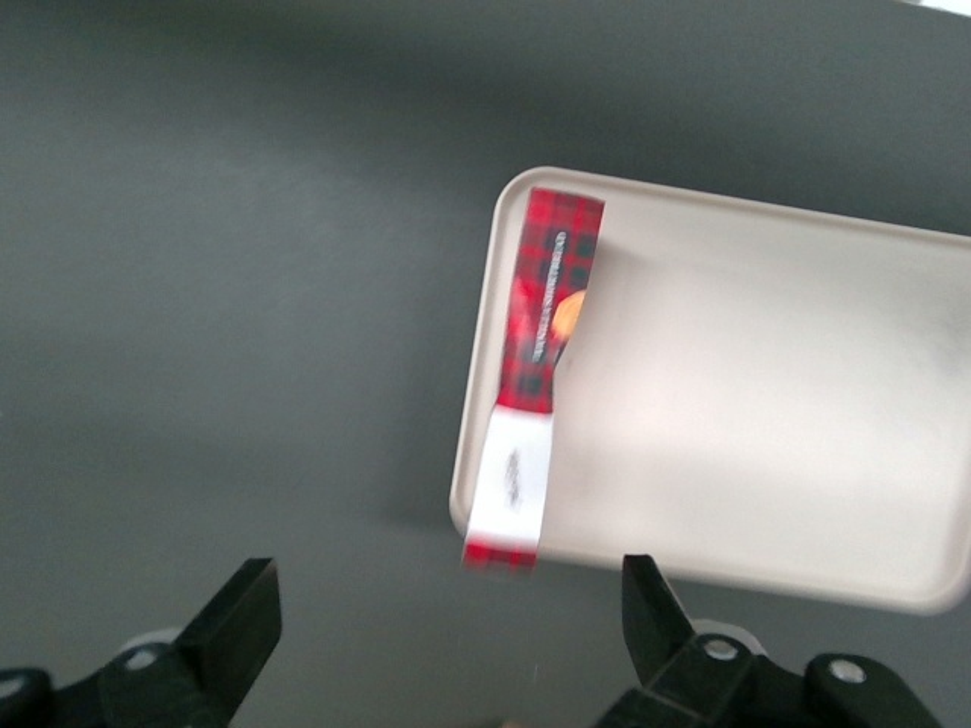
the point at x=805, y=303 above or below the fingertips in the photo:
Above
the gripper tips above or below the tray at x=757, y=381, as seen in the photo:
Below
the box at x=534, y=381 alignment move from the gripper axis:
Right: 3.7 cm and up: 2.2 cm
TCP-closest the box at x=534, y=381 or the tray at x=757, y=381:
The box
